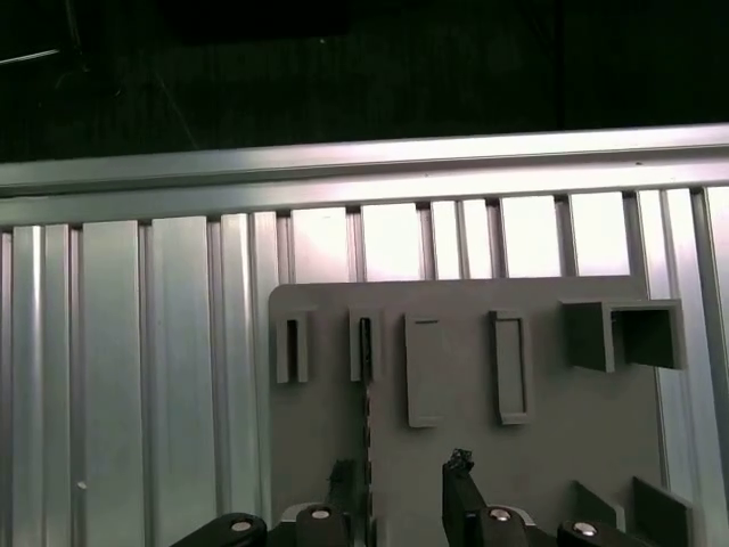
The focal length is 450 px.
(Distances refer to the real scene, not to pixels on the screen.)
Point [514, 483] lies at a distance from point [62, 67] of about 1.298 m.
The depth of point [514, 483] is 0.239 m.
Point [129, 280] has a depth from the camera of 0.249 m.
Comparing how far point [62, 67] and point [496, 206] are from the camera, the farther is point [62, 67].
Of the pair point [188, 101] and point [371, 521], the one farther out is point [188, 101].
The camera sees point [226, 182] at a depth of 0.254 m.
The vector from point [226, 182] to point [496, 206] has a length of 0.154 m.
